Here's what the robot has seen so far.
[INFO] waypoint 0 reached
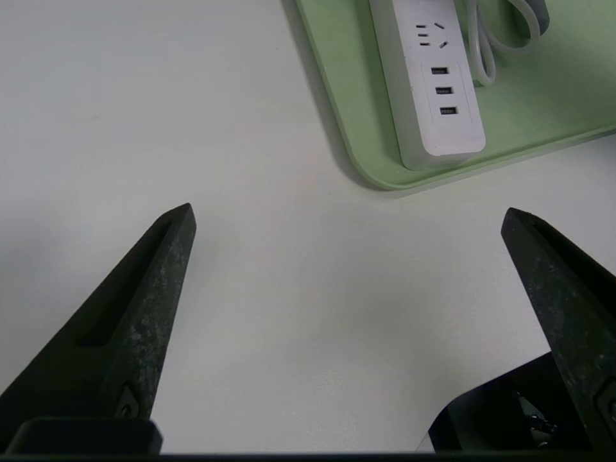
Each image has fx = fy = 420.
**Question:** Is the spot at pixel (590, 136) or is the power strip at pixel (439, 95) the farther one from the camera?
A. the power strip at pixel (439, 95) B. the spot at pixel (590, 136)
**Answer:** B. the spot at pixel (590, 136)

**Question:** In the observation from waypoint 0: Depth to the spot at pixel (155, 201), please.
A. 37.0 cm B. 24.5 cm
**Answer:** B. 24.5 cm

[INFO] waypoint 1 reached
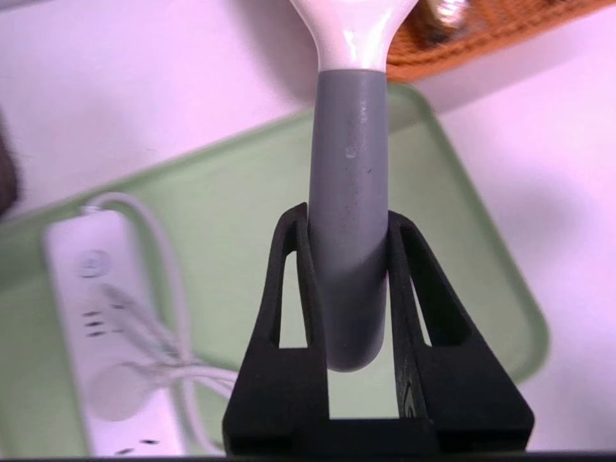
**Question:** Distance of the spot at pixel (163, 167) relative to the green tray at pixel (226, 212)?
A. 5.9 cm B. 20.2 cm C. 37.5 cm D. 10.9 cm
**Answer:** A. 5.9 cm

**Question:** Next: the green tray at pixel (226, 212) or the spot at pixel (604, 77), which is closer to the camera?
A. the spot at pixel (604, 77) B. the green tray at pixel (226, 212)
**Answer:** B. the green tray at pixel (226, 212)

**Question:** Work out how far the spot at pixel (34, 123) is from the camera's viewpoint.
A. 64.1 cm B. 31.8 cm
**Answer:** B. 31.8 cm

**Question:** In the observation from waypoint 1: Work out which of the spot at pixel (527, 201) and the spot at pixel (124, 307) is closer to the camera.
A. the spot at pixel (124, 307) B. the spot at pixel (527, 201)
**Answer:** A. the spot at pixel (124, 307)

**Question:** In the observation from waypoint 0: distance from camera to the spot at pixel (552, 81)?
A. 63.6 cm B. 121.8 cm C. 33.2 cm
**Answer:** C. 33.2 cm

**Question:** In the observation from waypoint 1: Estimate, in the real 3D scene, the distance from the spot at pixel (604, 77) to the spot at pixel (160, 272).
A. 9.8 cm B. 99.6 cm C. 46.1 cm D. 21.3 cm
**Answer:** C. 46.1 cm

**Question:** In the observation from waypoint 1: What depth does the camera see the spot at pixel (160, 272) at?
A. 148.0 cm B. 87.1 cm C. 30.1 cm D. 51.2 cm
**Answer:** C. 30.1 cm

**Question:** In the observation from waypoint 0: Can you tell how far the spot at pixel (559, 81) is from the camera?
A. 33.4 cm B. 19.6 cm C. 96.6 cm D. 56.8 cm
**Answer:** A. 33.4 cm

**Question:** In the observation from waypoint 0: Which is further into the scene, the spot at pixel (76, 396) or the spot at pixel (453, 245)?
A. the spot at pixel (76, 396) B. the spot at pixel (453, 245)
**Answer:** B. the spot at pixel (453, 245)

